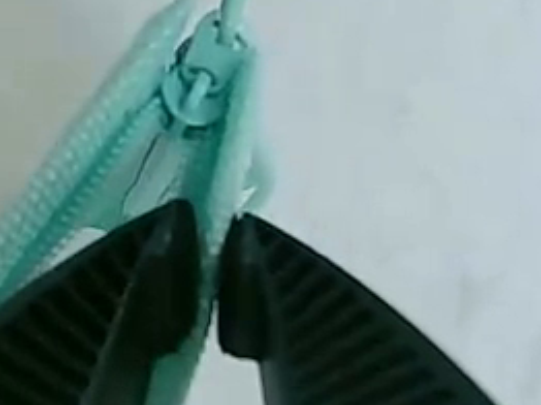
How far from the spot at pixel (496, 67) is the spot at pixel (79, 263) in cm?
23.6

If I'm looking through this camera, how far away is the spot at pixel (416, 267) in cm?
32.3

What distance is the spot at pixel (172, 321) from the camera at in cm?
13.4

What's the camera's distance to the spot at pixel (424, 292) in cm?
32.4

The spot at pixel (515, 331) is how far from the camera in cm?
32.8

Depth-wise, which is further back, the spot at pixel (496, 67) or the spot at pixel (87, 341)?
spot at pixel (496, 67)

